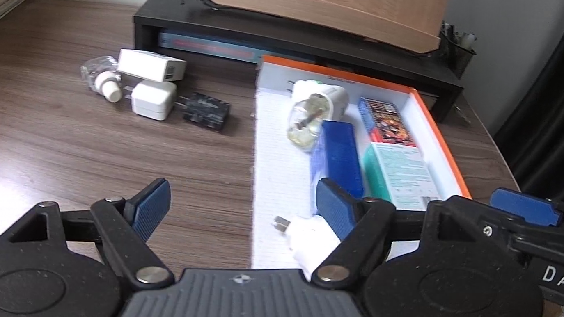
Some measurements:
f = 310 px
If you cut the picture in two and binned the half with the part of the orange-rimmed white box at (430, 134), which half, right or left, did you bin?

Right

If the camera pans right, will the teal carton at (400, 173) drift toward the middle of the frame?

Yes

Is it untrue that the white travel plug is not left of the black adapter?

No

